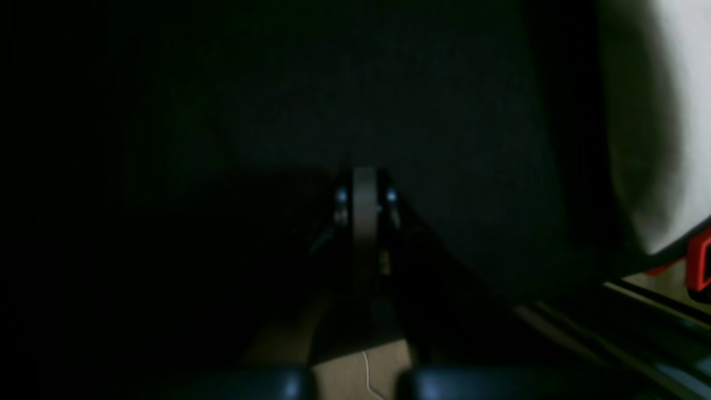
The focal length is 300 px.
> Compute the depth of the surface at (461,236) in camera coordinates. I need it in centimetres. Return JSON.
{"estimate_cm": 14.0}
> Could you tell me how far apart the surface at (461,236) and the surface at (619,61) really are? I need it in centimetres. Return JSON.
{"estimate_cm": 9.8}
> I want to know how far the surface at (180,183) is from the camera. I need it in centimetres. Return JSON.
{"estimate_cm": 12.3}
> Quick check: how far is the surface at (180,183) from the surface at (494,169)? I need it in centimetres. Return JSON.
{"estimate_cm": 13.6}
> How far does the surface at (676,199) lie from the point of view of this shot? I need it in centimetres. Return JSON.
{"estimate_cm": 12.3}
> Estimate depth: the surface at (367,237). I need it in centimetres. Return JSON.
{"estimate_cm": 9.2}
> does the surface at (619,61) sit further than 21 centimetres away from the lens
Return JSON.
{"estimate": false}
> How far from the surface at (367,237) is the surface at (515,187)? I need it in centimetres. Return JSON.
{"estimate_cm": 8.6}
